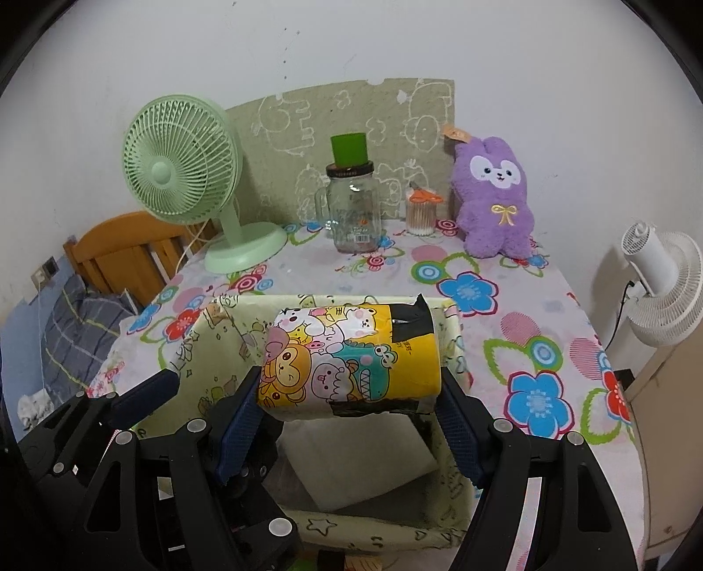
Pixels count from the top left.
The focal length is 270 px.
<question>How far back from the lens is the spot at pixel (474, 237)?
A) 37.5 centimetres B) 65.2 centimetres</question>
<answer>A</answer>
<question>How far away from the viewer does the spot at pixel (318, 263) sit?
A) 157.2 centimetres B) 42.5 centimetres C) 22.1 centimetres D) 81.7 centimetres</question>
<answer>B</answer>
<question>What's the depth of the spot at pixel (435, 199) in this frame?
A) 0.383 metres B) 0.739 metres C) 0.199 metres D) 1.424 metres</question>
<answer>A</answer>
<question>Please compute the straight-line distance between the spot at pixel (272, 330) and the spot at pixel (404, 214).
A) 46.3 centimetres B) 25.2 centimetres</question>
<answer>A</answer>
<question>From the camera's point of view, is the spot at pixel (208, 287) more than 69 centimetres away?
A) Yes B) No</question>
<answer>B</answer>
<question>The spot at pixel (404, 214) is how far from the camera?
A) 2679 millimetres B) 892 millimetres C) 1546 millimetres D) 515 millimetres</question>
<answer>D</answer>
